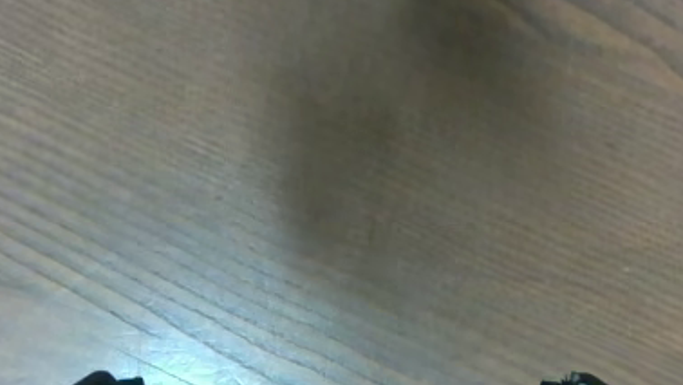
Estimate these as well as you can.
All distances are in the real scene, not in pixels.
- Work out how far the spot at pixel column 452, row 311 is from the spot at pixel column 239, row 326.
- 0.089 meters
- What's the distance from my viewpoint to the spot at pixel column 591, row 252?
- 0.254 meters
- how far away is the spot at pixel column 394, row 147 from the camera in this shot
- 0.253 meters
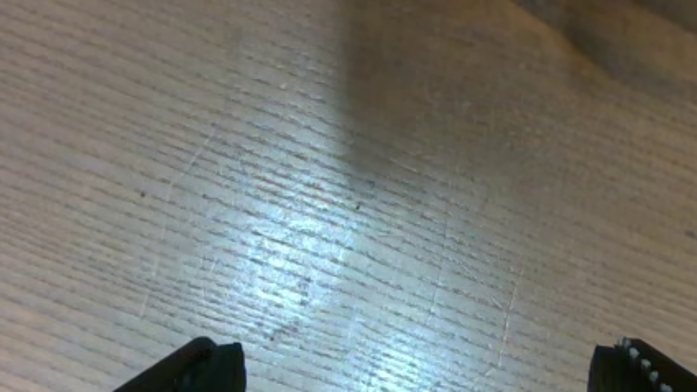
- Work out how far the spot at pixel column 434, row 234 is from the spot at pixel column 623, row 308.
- 0.065 meters
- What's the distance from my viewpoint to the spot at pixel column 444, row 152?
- 0.153 meters
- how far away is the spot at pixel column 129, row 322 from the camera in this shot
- 0.183 meters
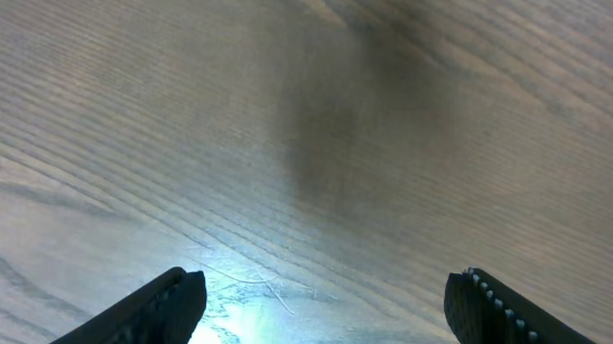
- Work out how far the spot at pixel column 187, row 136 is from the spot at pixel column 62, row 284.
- 0.125 meters
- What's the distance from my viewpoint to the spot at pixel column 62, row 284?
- 0.247 meters
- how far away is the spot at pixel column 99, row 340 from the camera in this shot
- 0.063 meters
